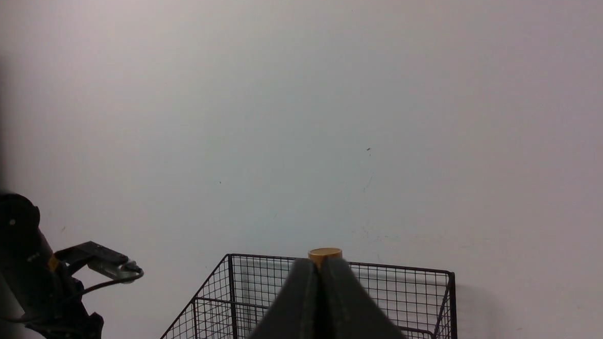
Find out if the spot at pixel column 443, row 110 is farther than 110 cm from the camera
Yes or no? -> no
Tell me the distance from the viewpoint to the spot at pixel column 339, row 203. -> 66.1 cm
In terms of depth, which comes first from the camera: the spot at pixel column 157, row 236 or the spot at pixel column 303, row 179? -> the spot at pixel column 303, row 179
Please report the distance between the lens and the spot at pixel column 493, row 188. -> 56.4 cm
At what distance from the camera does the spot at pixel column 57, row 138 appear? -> 92.4 cm
